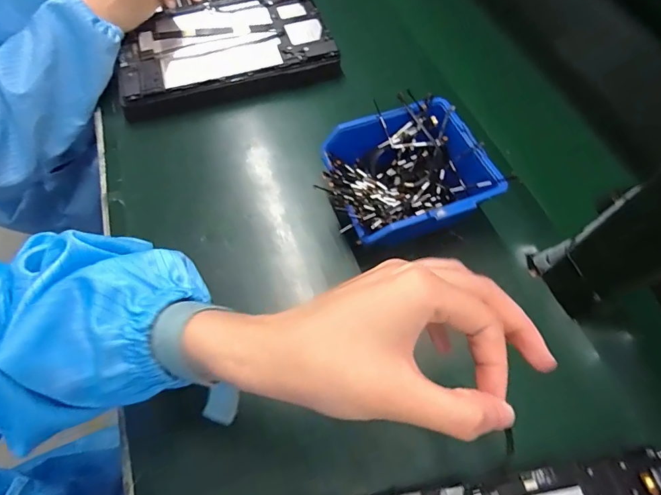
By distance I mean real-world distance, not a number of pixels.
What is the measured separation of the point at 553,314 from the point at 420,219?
0.14 m

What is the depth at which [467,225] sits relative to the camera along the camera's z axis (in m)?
0.39

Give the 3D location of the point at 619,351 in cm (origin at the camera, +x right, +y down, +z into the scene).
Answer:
(22.3, 7.9, 33.5)

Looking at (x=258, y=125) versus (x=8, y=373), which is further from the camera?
(x=258, y=125)

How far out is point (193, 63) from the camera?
467mm

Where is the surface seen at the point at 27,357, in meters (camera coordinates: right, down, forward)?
(-0.147, 0.052, 0.201)

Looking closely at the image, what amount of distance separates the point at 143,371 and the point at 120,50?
0.41m

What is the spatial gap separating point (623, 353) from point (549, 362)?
7.28 inches

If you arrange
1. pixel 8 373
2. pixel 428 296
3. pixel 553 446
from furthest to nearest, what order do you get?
1. pixel 553 446
2. pixel 8 373
3. pixel 428 296

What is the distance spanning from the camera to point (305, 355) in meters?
0.17

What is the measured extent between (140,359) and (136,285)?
1.53 inches

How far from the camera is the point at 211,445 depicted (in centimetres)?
31.1

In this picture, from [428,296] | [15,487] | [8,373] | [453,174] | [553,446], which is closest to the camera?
[428,296]

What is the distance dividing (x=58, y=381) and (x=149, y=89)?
327 mm

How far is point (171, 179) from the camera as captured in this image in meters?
0.41

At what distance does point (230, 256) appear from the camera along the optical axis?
37.3 centimetres

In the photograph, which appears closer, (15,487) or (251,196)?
(15,487)

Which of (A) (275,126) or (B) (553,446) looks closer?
(B) (553,446)

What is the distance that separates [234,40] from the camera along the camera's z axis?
0.47 metres

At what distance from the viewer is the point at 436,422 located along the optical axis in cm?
16.7

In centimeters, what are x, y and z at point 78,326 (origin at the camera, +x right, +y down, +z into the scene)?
(-13.1, 4.1, 21.6)

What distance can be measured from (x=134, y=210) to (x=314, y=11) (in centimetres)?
32.4

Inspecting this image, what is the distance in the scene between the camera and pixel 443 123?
372 mm
